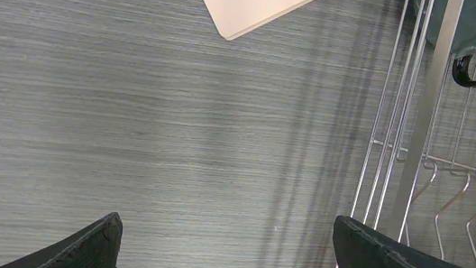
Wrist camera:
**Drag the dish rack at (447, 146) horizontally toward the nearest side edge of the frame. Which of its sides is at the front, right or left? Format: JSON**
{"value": "right"}

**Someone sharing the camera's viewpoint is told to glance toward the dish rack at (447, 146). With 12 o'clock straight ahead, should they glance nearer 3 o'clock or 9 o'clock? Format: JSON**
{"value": "3 o'clock"}

